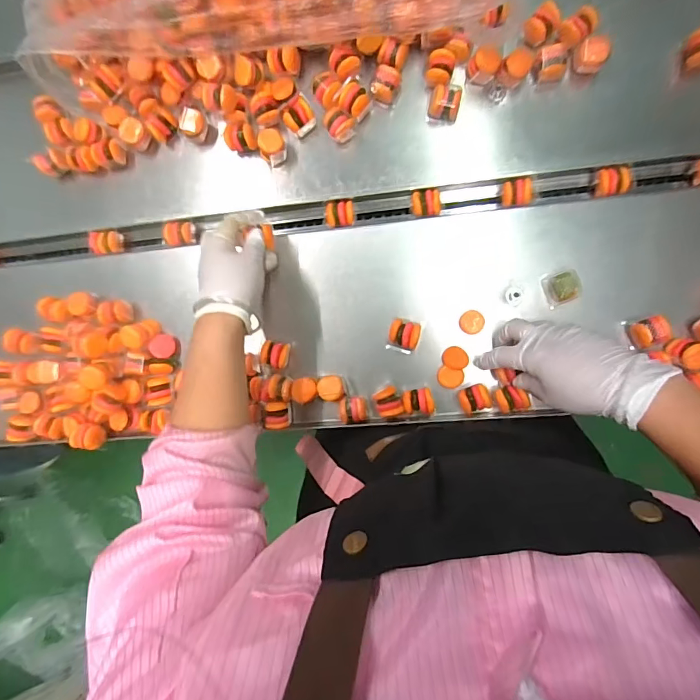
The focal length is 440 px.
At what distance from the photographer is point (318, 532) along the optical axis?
0.979 ft

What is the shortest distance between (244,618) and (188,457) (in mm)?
165

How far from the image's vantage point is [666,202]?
0.466 meters

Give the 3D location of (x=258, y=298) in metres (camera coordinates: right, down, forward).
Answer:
(-0.109, -0.061, 0.523)

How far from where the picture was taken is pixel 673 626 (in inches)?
8.23

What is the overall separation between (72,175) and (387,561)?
1.990 ft

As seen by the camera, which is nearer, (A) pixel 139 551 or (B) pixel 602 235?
(A) pixel 139 551

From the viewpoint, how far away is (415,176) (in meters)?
0.508

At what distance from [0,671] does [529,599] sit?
1851 mm

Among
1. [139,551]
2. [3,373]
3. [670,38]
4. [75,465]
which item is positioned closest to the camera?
[139,551]

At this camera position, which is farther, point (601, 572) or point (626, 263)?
point (626, 263)

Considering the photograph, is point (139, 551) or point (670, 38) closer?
point (139, 551)

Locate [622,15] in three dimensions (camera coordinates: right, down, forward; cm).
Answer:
(29.9, -36.7, 47.9)

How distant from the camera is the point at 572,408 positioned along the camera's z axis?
39.1 cm

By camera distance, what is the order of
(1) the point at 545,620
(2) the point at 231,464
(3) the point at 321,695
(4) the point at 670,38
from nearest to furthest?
(3) the point at 321,695 → (1) the point at 545,620 → (2) the point at 231,464 → (4) the point at 670,38

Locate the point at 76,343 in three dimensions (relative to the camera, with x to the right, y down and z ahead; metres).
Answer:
(-0.322, -0.008, 0.515)

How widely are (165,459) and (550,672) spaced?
29.6 cm

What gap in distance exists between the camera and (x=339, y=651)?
20.9cm

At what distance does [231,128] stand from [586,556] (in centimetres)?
52.3

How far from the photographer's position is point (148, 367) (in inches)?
20.92

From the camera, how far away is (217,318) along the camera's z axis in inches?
15.89

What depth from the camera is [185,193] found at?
0.542 m

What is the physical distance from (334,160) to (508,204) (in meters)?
0.208
